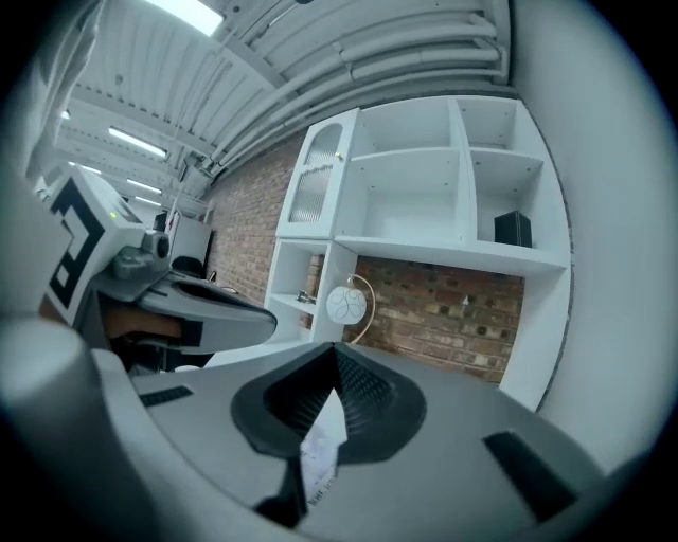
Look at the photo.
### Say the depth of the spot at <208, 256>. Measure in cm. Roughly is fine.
It's roughly 214 cm from the lens.

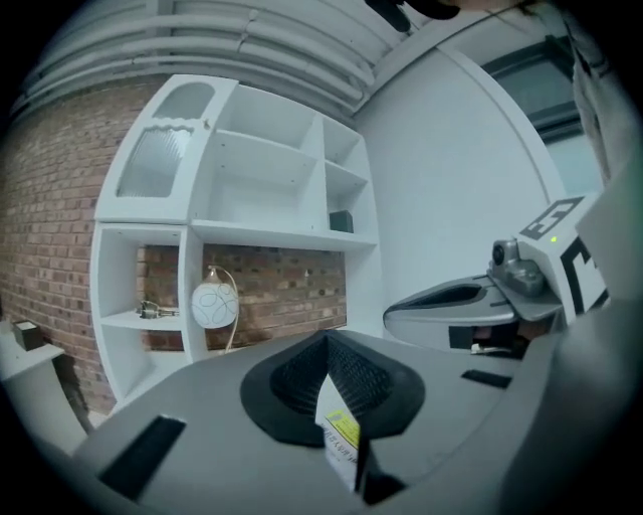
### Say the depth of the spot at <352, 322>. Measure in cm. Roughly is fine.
It's roughly 79 cm from the lens.

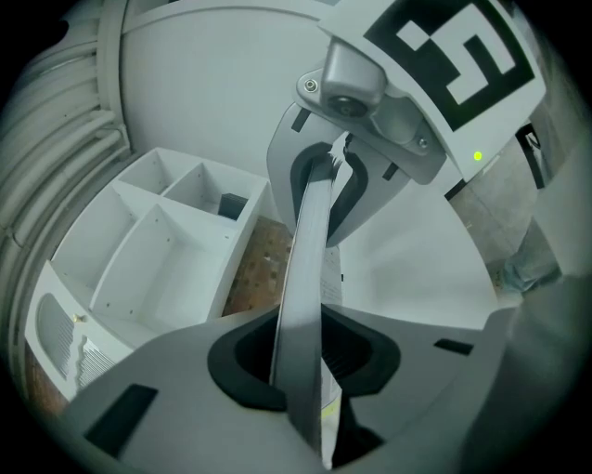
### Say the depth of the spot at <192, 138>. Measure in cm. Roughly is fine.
It's roughly 72 cm from the lens.

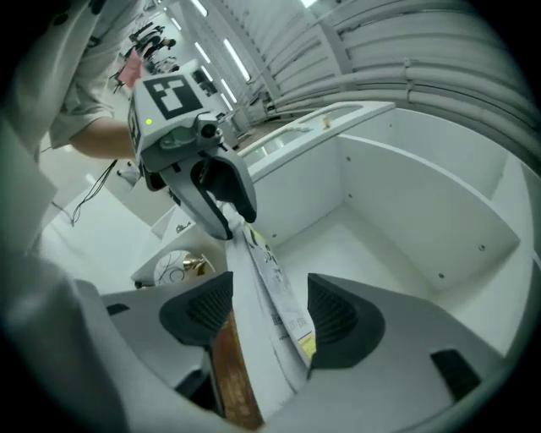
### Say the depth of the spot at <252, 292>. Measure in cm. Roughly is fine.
It's roughly 12 cm from the lens.

